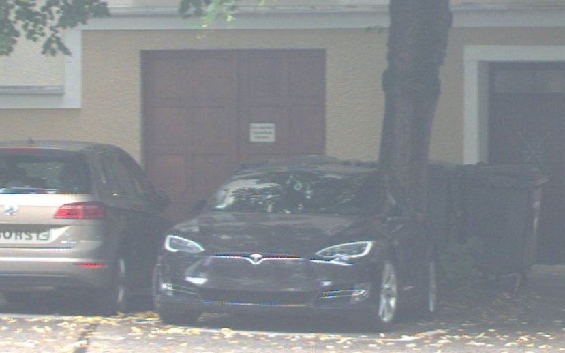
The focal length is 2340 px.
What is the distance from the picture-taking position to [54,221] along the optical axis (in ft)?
67.2

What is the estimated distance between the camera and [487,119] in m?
29.3

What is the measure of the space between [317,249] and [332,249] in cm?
13

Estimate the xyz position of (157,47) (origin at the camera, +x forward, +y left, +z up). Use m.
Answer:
(30.25, 1.61, 1.66)

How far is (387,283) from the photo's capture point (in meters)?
18.9

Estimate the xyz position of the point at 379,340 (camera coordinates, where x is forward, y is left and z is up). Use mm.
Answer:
(18219, -761, -1270)

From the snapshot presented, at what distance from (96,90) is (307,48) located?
9.29 ft

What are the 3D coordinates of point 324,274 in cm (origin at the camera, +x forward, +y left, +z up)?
(1868, -34, -78)

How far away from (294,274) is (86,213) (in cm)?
259

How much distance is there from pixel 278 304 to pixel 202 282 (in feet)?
2.08

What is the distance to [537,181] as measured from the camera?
24.7 metres

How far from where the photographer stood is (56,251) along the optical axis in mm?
20422

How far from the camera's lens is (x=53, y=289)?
20641mm

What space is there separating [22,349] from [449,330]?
477 cm

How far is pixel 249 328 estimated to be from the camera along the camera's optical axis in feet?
63.5

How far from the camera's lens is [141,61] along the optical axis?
30287 millimetres

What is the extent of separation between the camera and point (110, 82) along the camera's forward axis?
30.4 meters
